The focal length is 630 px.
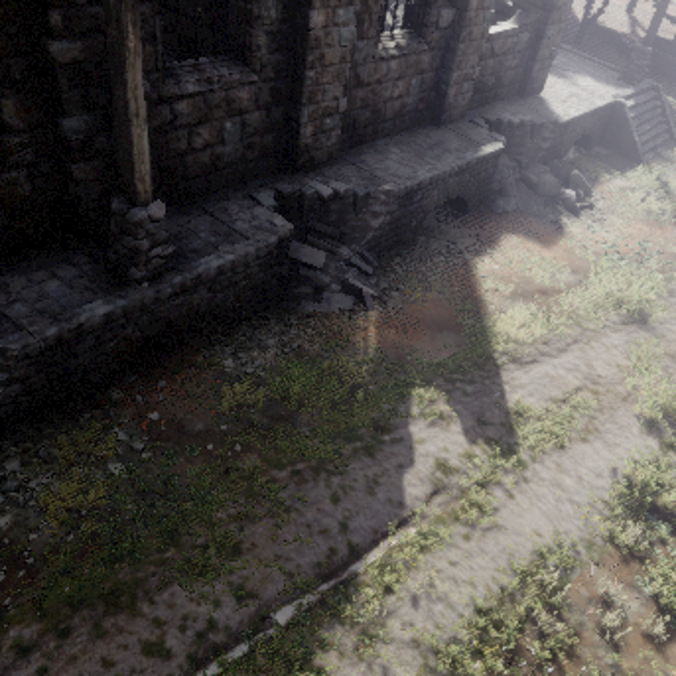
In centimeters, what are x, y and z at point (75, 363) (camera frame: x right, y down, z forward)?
(-364, 40, 925)

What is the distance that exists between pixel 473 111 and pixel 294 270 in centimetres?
894

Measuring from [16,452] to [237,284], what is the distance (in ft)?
13.7

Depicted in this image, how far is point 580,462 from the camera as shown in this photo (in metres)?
10.1

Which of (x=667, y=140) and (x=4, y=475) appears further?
(x=667, y=140)

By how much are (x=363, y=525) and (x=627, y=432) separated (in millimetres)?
5431

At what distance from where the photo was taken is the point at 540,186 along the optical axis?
17.8 m

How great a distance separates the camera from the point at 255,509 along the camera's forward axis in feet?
27.8

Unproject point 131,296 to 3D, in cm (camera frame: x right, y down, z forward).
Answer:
(-295, -56, 955)

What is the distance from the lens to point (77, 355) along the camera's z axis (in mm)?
9207

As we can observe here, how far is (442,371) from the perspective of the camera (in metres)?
11.5

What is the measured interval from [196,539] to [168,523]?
43cm

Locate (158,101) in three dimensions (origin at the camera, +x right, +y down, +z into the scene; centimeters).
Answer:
(-276, -367, 1058)

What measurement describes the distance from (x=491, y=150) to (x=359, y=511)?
1076 cm

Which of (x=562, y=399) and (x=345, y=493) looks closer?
(x=345, y=493)

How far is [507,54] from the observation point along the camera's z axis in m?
18.2

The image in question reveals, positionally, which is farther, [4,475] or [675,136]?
[675,136]

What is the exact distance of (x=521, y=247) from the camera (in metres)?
15.8

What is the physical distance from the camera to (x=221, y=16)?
13485 millimetres

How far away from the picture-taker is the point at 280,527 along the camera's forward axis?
27.2 feet

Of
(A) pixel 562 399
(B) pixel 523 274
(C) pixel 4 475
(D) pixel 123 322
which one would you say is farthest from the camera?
(B) pixel 523 274

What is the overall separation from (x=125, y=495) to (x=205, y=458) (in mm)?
1208

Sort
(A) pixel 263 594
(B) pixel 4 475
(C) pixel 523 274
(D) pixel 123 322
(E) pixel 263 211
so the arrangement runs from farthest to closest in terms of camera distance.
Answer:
(C) pixel 523 274, (E) pixel 263 211, (D) pixel 123 322, (B) pixel 4 475, (A) pixel 263 594
